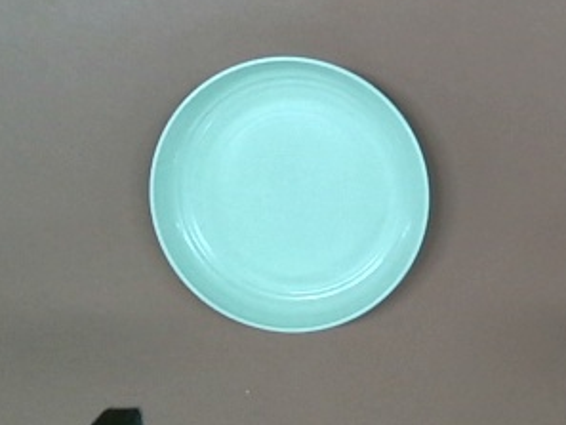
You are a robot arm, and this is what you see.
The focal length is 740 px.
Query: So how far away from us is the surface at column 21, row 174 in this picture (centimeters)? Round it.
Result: About 59 centimeters
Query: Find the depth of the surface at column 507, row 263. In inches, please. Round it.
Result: About 21 inches
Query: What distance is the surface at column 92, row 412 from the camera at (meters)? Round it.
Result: About 0.62 meters
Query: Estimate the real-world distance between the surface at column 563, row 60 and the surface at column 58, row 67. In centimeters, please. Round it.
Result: About 37 centimeters
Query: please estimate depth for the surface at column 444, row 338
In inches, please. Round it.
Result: About 22 inches
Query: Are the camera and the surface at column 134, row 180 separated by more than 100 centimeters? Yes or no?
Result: No
